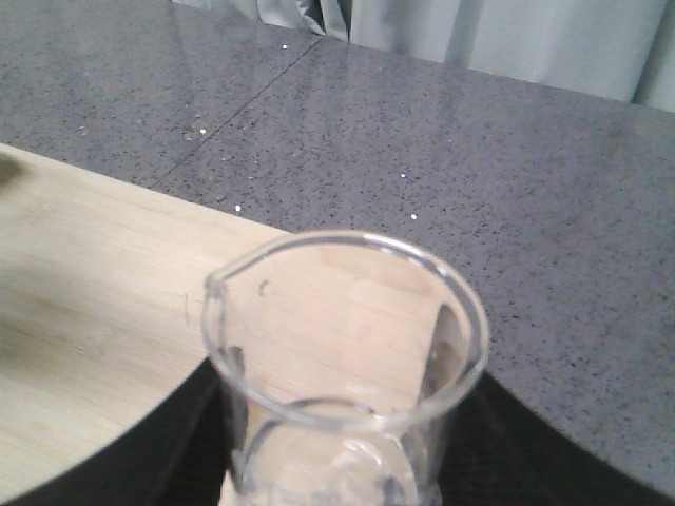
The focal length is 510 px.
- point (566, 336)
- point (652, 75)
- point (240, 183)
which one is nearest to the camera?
point (566, 336)

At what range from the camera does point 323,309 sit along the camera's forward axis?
0.150 m

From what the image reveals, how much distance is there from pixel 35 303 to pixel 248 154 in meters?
0.187

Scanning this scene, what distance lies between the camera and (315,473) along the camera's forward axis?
0.370ft

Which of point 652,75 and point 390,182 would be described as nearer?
point 390,182

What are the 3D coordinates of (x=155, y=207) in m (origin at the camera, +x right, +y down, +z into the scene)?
(-0.112, -0.021, 0.312)

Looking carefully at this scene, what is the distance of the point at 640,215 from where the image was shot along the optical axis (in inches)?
14.48

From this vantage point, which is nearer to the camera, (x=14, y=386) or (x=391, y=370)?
(x=391, y=370)

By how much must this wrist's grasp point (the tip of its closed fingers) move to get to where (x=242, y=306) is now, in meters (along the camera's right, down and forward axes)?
(-0.027, -0.015, 0.018)

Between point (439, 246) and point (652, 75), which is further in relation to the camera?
point (652, 75)

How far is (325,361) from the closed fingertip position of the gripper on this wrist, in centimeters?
2.9

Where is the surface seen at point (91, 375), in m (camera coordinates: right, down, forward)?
(-0.109, 0.058, 0.226)

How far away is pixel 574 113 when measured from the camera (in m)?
0.476

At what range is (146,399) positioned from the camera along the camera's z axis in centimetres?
21.9

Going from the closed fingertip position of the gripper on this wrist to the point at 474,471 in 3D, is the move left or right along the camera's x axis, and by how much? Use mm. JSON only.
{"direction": "right", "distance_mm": 22}

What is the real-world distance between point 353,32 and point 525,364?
1.366 ft

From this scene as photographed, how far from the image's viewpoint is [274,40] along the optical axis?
557mm

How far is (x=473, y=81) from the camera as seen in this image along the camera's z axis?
20.25 inches

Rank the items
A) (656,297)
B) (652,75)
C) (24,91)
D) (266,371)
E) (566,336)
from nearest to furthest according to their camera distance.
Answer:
(266,371) < (566,336) < (656,297) < (24,91) < (652,75)

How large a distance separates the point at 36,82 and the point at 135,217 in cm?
24.0

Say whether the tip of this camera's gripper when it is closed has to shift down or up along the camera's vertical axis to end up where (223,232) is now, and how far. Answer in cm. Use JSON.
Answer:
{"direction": "up", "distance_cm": 3.7}

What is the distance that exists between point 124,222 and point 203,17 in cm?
37.9

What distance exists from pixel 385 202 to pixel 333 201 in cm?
3.6

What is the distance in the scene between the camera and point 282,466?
11.3 cm

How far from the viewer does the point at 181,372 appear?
0.230m

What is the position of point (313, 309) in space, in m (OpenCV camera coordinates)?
(-0.008, 0.019, 0.148)
